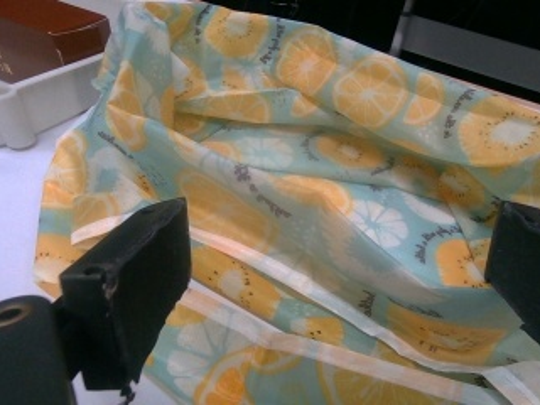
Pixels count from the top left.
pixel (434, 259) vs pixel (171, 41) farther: pixel (171, 41)
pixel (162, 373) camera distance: 141 mm
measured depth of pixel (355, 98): 232 mm
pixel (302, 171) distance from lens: 246 mm
